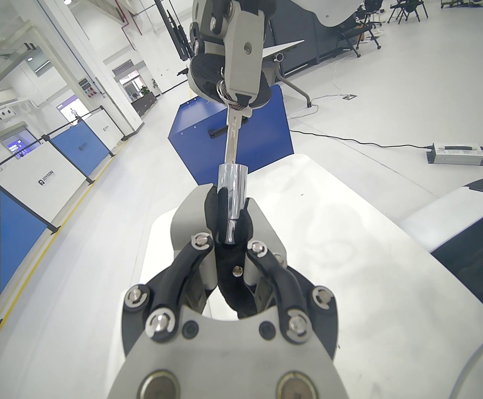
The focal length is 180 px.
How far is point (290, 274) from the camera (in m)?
0.08
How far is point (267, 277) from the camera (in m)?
0.08
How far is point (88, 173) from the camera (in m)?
3.84
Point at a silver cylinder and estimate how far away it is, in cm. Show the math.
Location: (232, 175)
Endpoints: (228, 243), (233, 163)
Apparent size = sqrt((233 - 228)**2 + (243 - 163)**2) = 80 px
Actual size ~ 4.8 cm
Depth = focal length * actual size / apparent size = 180 * 4.8 / 80 = 10.8 cm
